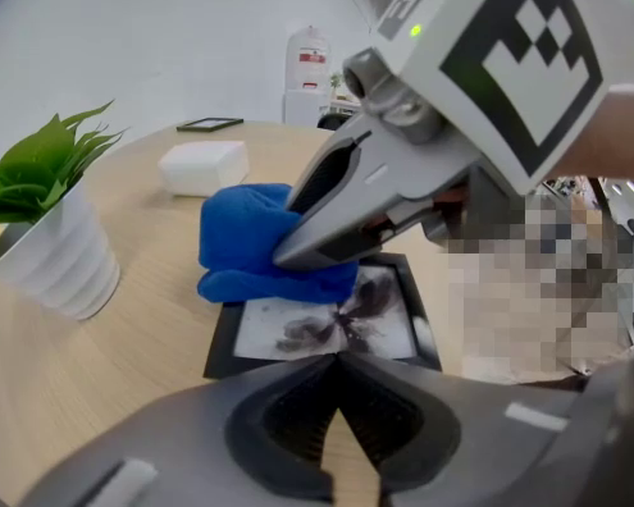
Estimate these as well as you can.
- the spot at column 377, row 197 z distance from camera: 0.093 m
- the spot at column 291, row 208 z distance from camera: 0.145 m
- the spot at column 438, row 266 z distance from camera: 0.188 m
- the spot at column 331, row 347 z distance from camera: 0.118 m
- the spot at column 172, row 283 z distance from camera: 0.148 m
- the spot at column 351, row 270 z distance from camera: 0.147 m
